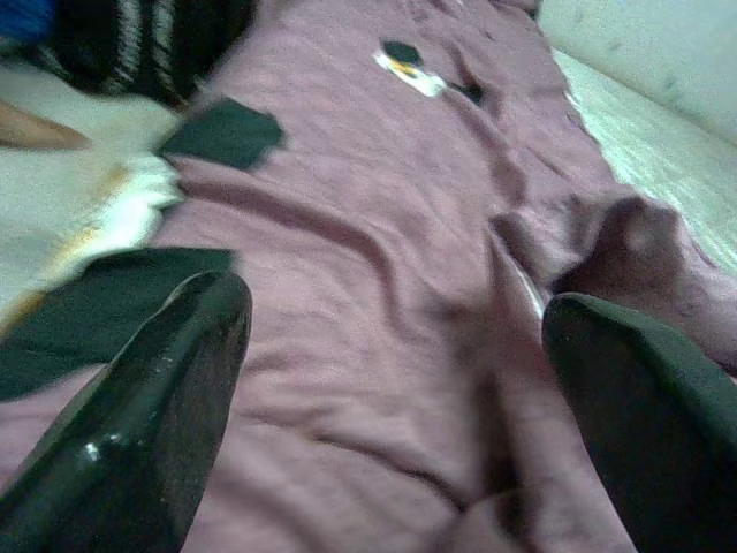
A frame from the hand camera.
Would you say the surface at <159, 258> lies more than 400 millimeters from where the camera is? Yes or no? No.
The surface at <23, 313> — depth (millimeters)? Close to 182 millimeters.
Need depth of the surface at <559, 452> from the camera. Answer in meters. I'd say 0.137 meters.
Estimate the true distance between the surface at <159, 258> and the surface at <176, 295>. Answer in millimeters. Roughly 127 millimeters.
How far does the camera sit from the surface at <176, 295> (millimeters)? I'd estimate 84 millimeters.
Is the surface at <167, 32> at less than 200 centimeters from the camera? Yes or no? Yes.
